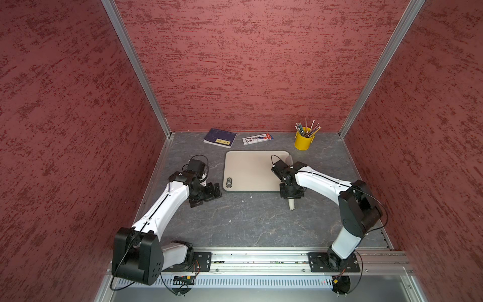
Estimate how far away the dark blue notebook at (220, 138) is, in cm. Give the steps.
Endpoints: (207, 134), (233, 141)
True span ≈ 17.8 cm
Span in the image = √((233 − 207)² + (141 − 134)²) = 27 px
Focal length ≈ 180 px
Depth = focal length × true span ÷ span in the image = 180 × 17.8 ÷ 27 = 118.7 cm
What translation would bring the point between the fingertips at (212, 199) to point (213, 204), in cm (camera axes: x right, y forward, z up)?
-1.1, 8.8, -5.1
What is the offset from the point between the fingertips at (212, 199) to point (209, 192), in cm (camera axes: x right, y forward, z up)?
0.7, -8.8, 5.3
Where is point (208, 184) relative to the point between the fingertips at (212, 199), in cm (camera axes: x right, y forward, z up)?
-0.1, -7.1, 8.3
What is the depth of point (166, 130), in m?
1.230
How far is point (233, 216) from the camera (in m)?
0.881
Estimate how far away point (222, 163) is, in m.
1.074
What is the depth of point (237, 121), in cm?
119.6
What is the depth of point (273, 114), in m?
1.151
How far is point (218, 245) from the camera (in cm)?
79.9
